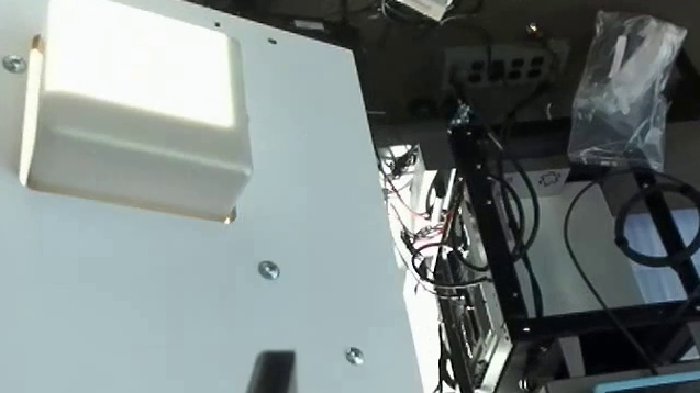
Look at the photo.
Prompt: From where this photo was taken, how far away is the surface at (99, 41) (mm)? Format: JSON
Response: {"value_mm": 348}

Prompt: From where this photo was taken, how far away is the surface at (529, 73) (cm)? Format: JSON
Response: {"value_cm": 205.9}

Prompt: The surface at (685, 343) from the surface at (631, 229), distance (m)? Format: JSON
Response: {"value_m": 0.302}

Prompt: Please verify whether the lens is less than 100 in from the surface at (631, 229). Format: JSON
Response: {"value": true}

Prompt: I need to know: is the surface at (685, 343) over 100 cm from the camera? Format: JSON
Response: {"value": true}

